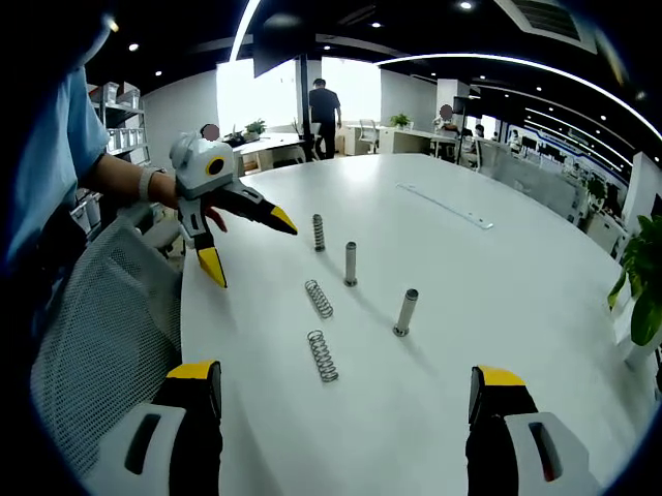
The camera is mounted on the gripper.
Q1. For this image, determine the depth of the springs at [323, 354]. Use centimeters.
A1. That's 19.6 cm.

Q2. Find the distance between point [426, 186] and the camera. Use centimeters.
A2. Approximately 61.0 cm.

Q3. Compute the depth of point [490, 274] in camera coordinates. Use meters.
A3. Roughly 0.288 m.

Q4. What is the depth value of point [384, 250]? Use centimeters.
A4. Around 34.0 cm.

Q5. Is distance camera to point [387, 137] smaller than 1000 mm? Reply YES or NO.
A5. NO

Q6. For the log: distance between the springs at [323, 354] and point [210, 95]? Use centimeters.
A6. I'd say 486.6 cm.

